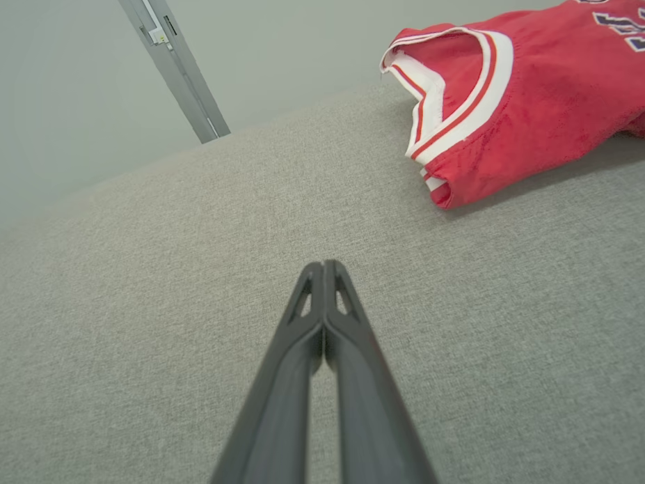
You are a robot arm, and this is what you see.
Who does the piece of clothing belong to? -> The photo doesn't show who owns it, so I can't tell.
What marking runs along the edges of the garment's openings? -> White trim with a red stripe
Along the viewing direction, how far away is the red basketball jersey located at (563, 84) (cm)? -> 20.1 cm
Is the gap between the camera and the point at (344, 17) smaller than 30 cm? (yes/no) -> no
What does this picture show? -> A gripper with its fingers together points across a grey, fabric-like surface towards a red and white sports jersey lying near a pale wall.
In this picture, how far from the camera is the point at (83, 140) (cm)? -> 74.5 cm
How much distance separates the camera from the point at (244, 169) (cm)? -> 34.3 cm
